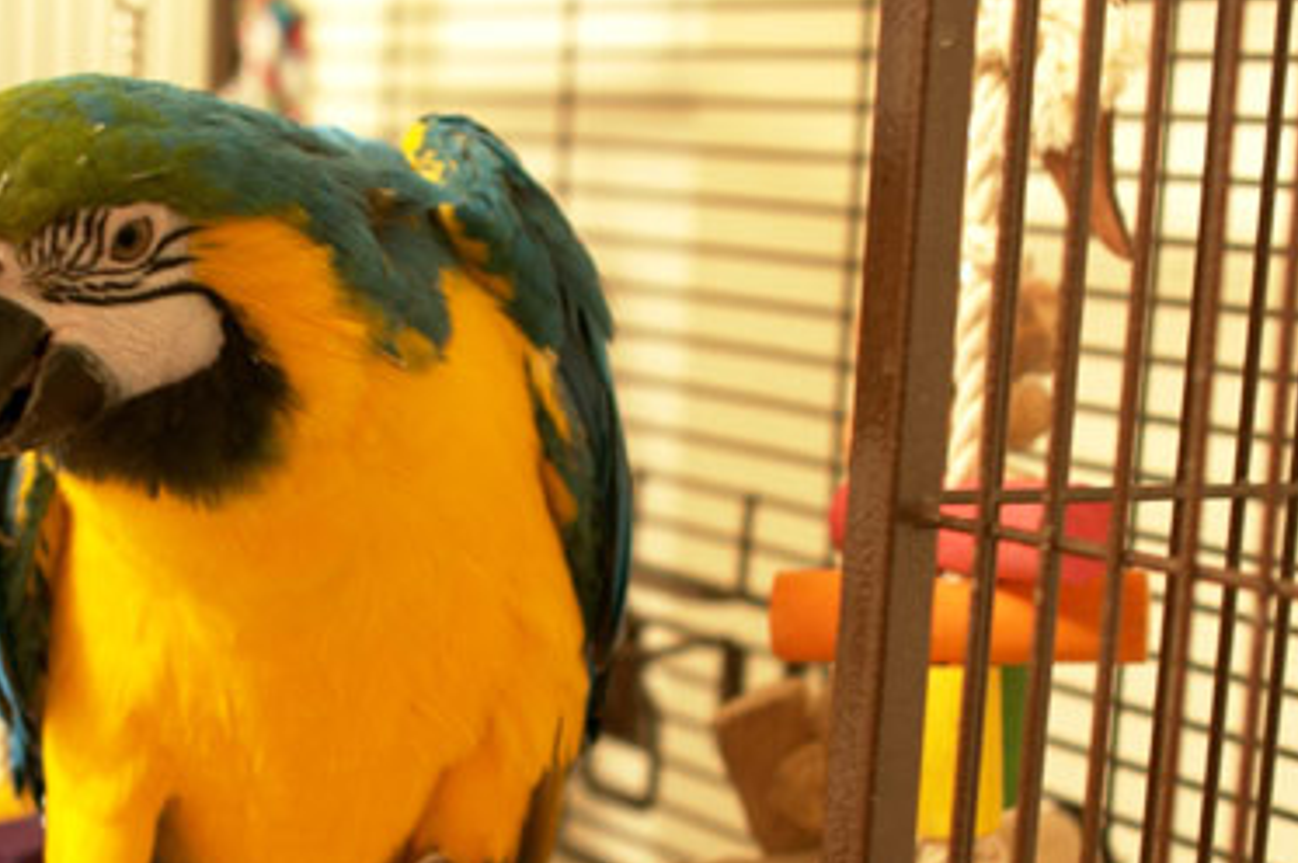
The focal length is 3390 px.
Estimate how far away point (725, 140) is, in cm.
137.1
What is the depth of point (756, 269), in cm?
136.3
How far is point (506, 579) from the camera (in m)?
0.953
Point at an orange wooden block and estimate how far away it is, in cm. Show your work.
Location: (951, 621)
Opposite edges: (767, 617), (1146, 621)
Apparent span = √((1146 − 767)² + (621 − 617)²) = 379 px
Actual span ≈ 9.5 cm
Distance = focal length × actual span ÷ apparent span = 3390 × 9.5 ÷ 379 = 85.0 cm
